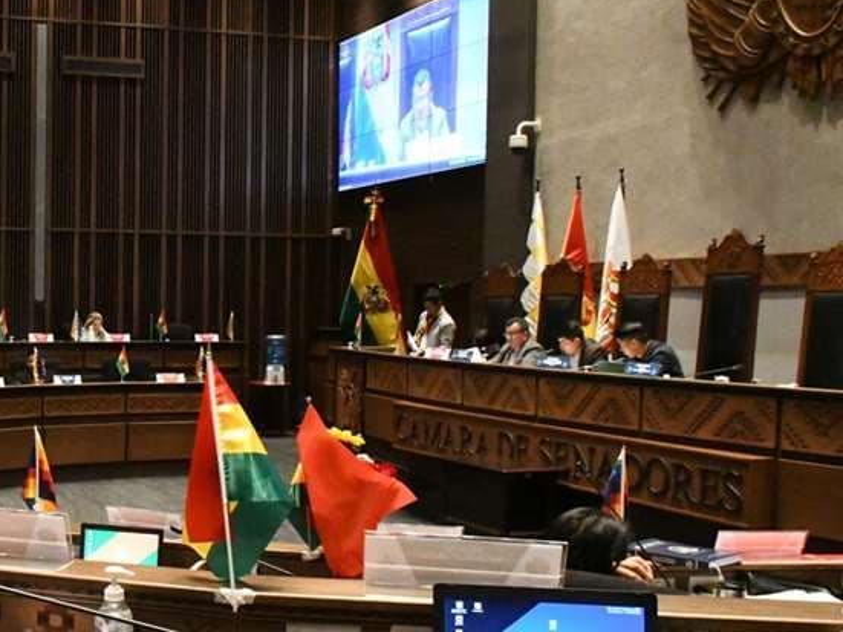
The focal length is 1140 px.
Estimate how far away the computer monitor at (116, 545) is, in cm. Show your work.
Edge pixels: (80, 541), (161, 549)
True span ≈ 20.9 cm
Apparent span = √((161 − 80)² + (549 − 541)²) = 81 px
Depth = focal length × true span ÷ apparent span = 1140 × 20.9 ÷ 81 = 294.1 cm
